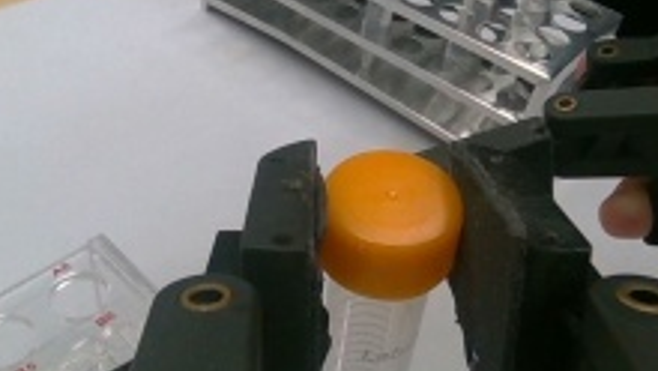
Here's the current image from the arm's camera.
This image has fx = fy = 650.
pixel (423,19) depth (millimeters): 344
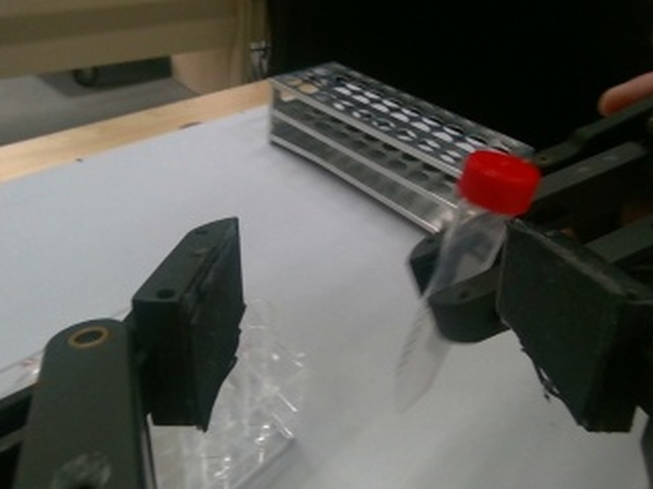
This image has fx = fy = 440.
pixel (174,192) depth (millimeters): 400
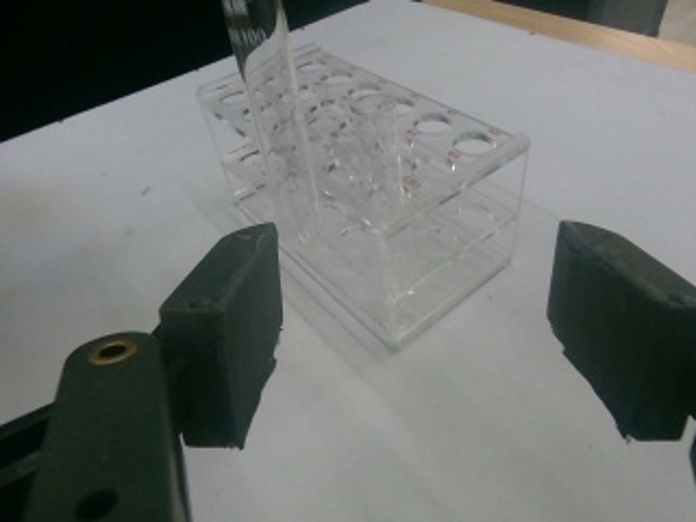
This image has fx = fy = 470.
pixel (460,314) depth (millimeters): 219
